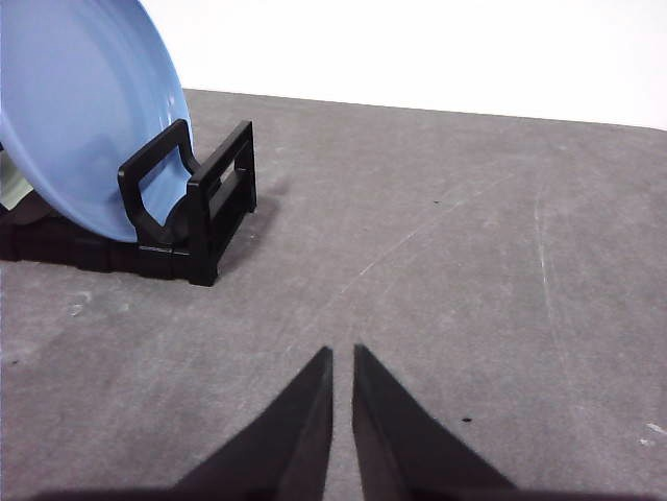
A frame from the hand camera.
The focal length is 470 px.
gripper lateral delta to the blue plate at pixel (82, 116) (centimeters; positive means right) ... -17.8
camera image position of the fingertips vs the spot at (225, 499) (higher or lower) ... higher
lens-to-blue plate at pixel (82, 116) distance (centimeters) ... 32.5
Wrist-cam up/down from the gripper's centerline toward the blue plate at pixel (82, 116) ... up
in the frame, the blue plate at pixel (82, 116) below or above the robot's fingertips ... above
